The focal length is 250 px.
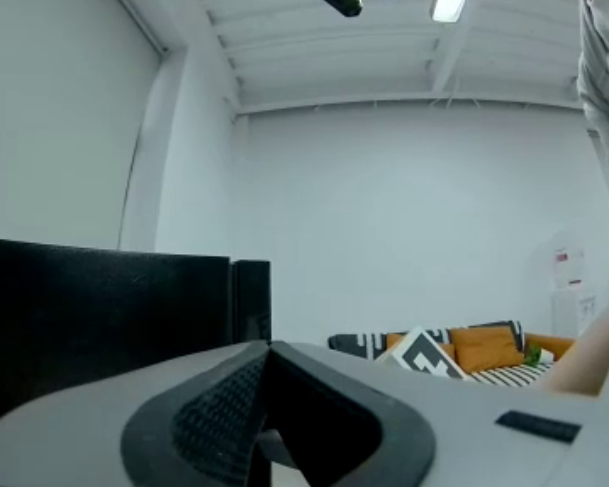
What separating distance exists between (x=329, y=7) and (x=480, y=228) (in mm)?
2196

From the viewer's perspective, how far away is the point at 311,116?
2.376 metres

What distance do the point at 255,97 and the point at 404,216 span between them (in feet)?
5.929

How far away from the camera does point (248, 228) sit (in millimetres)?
2250

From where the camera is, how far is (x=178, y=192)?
133.4cm

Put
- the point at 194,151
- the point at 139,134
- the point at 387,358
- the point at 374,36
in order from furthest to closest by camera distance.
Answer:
the point at 374,36 > the point at 194,151 > the point at 139,134 > the point at 387,358

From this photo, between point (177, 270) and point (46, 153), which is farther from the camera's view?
point (46, 153)

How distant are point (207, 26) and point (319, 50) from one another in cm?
95.1

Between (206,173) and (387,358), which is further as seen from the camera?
(206,173)

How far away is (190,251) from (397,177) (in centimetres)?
183.8

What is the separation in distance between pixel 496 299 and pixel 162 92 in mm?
3054

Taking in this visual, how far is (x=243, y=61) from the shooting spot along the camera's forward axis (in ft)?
6.213

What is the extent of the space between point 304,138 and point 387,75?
1036 millimetres

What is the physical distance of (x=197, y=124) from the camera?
5.098ft

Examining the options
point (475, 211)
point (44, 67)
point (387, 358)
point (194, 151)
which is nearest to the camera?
point (387, 358)

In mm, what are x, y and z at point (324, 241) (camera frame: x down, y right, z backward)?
(-13, 174, -2201)

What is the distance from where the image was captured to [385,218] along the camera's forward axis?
2.195m

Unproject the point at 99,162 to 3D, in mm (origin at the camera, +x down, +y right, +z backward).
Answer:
(-374, -977, -949)

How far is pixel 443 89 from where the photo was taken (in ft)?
6.869

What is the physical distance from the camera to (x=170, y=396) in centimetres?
6.6

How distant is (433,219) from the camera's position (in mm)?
2167

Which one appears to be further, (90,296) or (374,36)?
(374,36)

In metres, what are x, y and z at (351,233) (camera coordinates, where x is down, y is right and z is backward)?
(-0.084, 0.406, -2.197)
